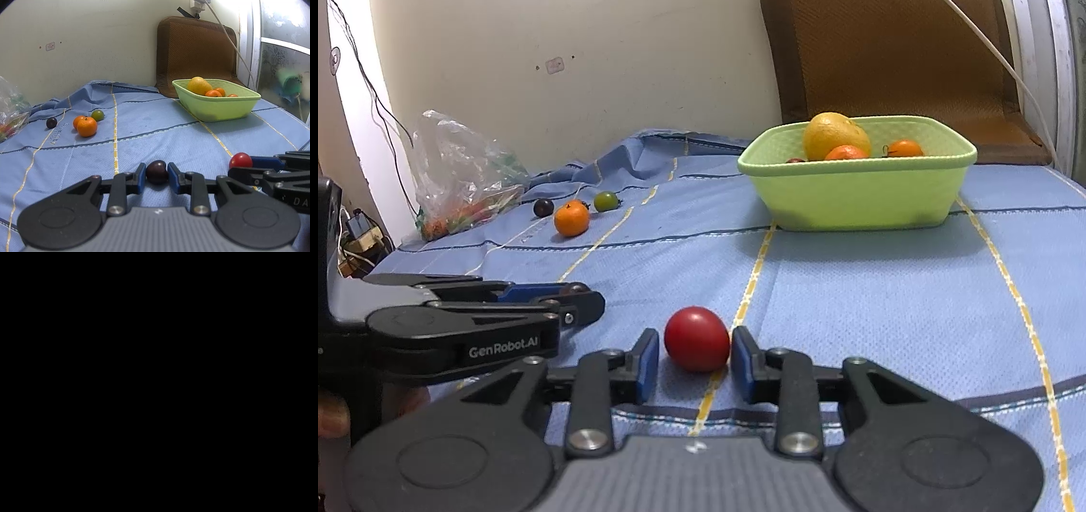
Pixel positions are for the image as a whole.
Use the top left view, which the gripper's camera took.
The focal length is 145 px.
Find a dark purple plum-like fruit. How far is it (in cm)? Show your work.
Location: (157, 171)
Endpoints: (153, 161), (159, 185)
Size in pixels = √((159 - 153)² + (185 - 161)²) = 25 px
True size ≈ 2.6 cm
Depth = focal length × true size / size in pixels = 145 × 2.6 / 25 = 15.1 cm
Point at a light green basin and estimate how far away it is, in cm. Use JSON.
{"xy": [219, 110], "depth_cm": 24.4}
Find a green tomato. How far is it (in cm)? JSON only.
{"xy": [97, 115], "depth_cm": 27.2}
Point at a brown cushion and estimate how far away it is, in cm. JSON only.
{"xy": [196, 52], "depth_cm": 45.0}
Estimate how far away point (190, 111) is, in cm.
29.6
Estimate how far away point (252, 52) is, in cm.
48.6
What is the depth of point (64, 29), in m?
0.285
